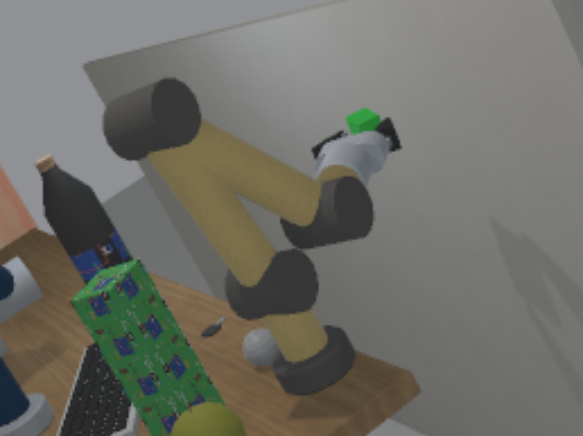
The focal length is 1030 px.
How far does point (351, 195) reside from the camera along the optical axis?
1.171m

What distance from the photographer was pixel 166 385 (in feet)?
3.772

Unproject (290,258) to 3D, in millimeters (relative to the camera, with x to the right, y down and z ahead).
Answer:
(-2, 46, 1162)

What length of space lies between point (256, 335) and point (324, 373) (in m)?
0.140

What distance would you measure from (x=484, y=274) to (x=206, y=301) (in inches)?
17.03

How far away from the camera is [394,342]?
2.107m

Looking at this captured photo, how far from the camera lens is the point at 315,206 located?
45.55 inches

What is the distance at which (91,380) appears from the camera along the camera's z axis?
1.491m

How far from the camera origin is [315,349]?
46.83 inches

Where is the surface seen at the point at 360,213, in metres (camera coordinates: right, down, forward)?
(0.077, -0.005, 1.177)

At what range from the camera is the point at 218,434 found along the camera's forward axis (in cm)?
108.0

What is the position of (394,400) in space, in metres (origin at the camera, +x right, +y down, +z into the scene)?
(0.108, 0.195, 1.130)

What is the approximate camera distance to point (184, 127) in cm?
106.9

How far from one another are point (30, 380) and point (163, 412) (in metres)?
0.572

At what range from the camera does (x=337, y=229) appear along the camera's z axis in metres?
1.152
